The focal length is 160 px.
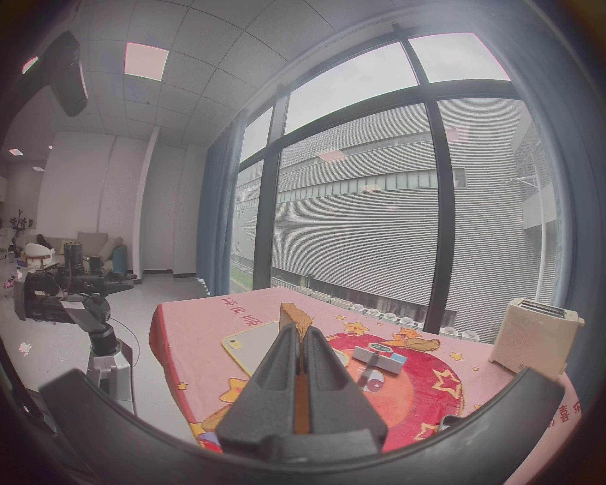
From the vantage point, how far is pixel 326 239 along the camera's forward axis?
1181 millimetres

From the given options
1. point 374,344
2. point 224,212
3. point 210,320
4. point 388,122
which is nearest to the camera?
point 374,344

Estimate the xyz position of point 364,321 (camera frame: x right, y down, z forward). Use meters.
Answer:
(0.219, 0.278, 0.518)

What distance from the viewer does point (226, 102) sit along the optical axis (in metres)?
1.807

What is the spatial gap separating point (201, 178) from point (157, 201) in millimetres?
1045

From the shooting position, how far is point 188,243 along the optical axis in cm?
292.1

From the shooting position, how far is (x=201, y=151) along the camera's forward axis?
2.953m

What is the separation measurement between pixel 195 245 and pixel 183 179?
1.403 m

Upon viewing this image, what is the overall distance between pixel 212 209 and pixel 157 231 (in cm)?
171.1

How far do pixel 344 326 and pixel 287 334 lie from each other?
0.482m

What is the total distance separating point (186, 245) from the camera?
2.901 meters

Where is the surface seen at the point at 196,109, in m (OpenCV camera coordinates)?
(-1.610, -2.042, 1.816)

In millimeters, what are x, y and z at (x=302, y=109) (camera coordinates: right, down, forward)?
(8, -1399, 1449)

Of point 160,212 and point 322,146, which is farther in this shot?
point 160,212

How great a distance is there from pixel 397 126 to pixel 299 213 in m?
0.988

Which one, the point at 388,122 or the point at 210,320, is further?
the point at 388,122

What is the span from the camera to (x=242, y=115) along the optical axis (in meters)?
1.955

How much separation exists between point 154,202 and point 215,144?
5.590 ft

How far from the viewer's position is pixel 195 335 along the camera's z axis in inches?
13.43

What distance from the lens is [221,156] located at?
223.2cm

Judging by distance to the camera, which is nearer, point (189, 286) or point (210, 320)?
point (210, 320)

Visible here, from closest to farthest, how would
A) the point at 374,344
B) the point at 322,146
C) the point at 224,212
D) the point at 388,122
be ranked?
the point at 374,344
the point at 388,122
the point at 322,146
the point at 224,212

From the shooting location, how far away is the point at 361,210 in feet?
3.299
